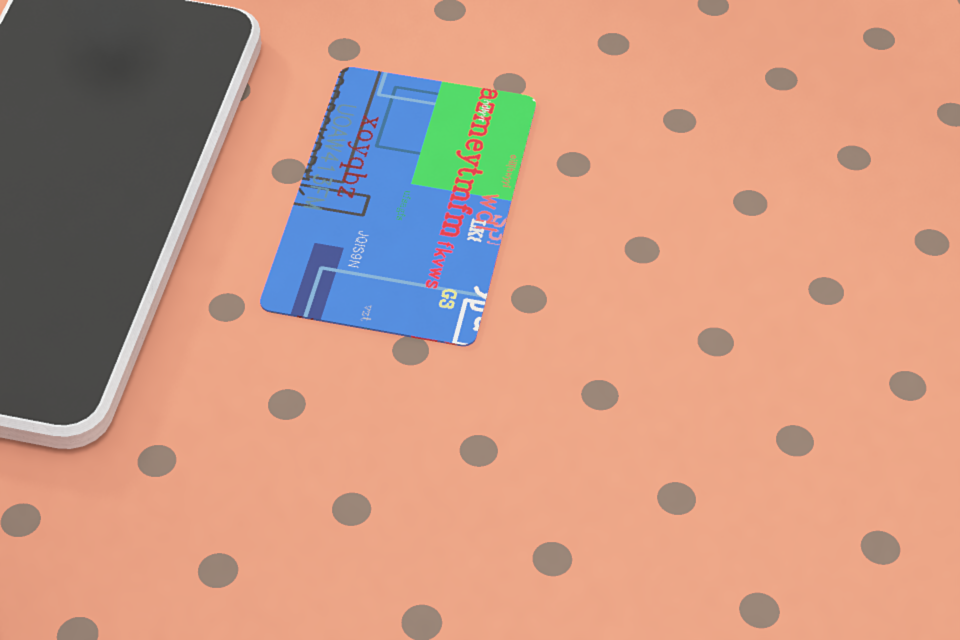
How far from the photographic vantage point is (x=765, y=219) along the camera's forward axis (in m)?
0.492

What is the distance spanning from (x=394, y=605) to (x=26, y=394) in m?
0.099

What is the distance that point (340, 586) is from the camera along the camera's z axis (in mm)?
423

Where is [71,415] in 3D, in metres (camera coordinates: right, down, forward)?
(-0.093, 0.022, 0.440)

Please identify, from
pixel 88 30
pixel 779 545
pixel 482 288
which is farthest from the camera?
pixel 88 30

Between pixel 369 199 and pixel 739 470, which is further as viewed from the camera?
pixel 369 199

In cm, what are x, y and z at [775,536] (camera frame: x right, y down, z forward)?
(6.7, 4.9, 43.4)

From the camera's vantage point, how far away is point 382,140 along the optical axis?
505 mm

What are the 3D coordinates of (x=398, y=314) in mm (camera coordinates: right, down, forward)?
(-20, -1, 469)

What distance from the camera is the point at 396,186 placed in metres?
0.495

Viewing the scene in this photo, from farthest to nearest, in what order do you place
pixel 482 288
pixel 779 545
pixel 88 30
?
pixel 88 30
pixel 482 288
pixel 779 545

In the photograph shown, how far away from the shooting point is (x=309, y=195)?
19.39 inches

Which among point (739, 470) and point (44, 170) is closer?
point (739, 470)

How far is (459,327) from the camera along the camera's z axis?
18.40 inches

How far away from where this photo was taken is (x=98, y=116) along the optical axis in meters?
0.497

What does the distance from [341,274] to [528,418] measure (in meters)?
0.062

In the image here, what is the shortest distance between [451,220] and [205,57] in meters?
0.083

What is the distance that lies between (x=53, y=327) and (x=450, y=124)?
0.120m

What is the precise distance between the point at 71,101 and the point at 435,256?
10.5 cm

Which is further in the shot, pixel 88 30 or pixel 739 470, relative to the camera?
pixel 88 30

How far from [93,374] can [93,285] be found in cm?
2.7

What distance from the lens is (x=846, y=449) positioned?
449 millimetres

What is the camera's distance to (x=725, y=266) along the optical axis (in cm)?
48.2
